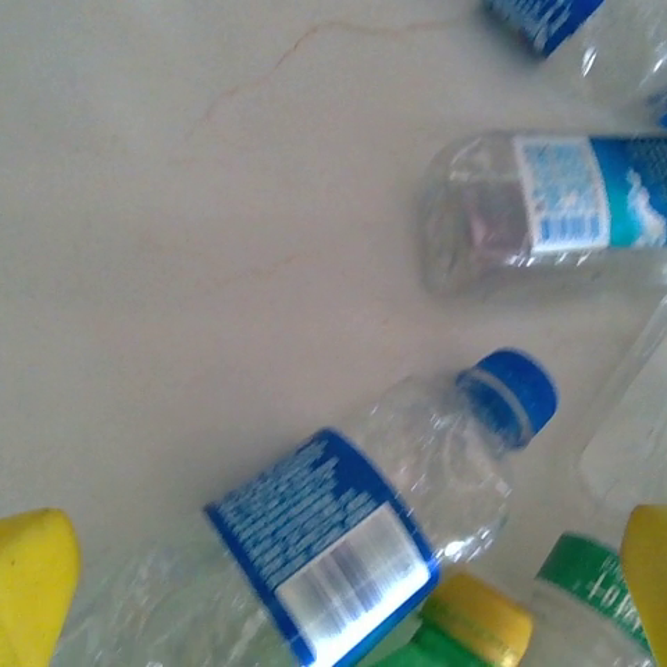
In the camera frame, which vertical direction should the end effector take to move away from the blue-capped bottle located at (293,570): up or down?
up

Are the robot's fingers to the left of the blue-capped bottle located at (293,570)? (yes/no)
no

quick one: does the labelled bottle located at (655,209) move right or left to get to the blue-capped bottle located at (293,570)?
left

What depth direction, closer to the camera or farther from it, takes the labelled bottle located at (655,209) to the blue-capped bottle located at (293,570)?
closer

